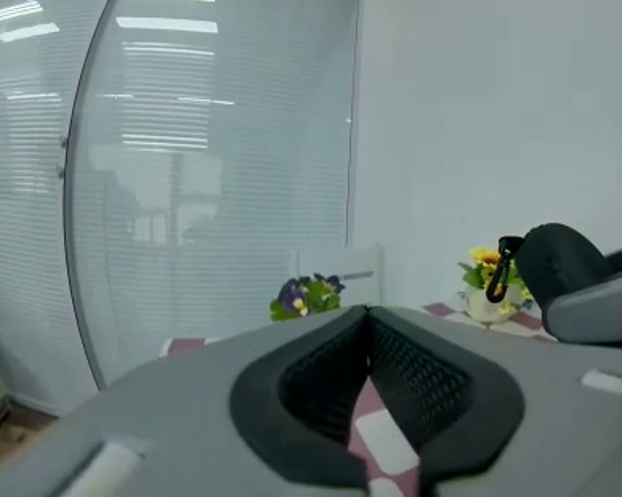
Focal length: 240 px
[request] Between the spot at pixel column 416, row 148 and the spot at pixel column 508, row 355, which is nearer the lens?
[reply] spot at pixel column 508, row 355
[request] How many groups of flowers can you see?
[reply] Two groups
[request] how about the point located at column 569, row 260, is it farther than 200 mm from the camera
Answer yes or no.
[reply] no
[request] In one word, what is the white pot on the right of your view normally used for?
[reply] Planting
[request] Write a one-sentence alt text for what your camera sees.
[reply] A gripper points toward a checkered tabletop with potted flowers, in front of a white wall and a glass partition with blinds.
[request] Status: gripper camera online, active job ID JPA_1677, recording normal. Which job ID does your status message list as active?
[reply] The active job ID is JPA_1677.
